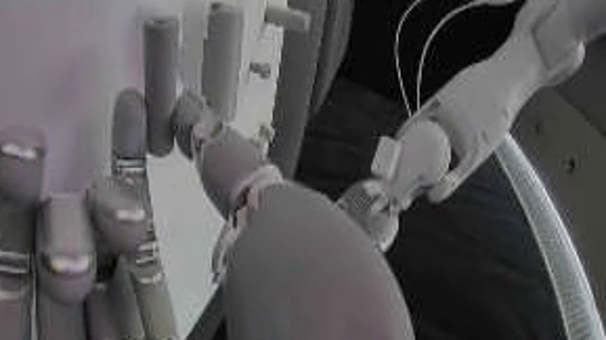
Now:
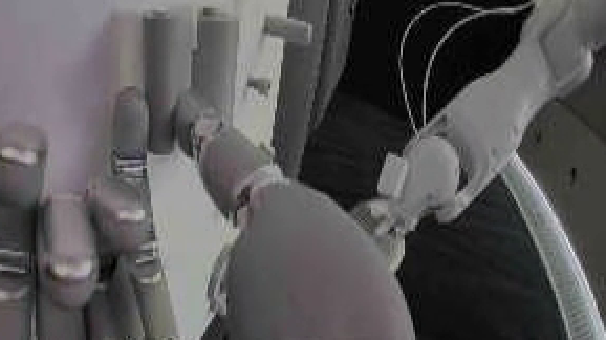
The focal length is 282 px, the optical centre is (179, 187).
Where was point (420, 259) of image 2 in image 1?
[415, 240]
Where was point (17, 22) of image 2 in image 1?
[59, 18]
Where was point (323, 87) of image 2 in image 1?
[323, 71]
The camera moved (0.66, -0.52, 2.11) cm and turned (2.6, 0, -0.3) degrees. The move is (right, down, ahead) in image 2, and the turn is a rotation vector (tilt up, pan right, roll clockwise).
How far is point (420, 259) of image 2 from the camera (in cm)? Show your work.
In image 1: (415, 240)
Lens distortion: too large to triangulate
Estimated depth: about 104.7 cm
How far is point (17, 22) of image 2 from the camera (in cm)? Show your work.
In image 1: (59, 18)
Lens distortion: too large to triangulate
Estimated depth: about 7.7 cm
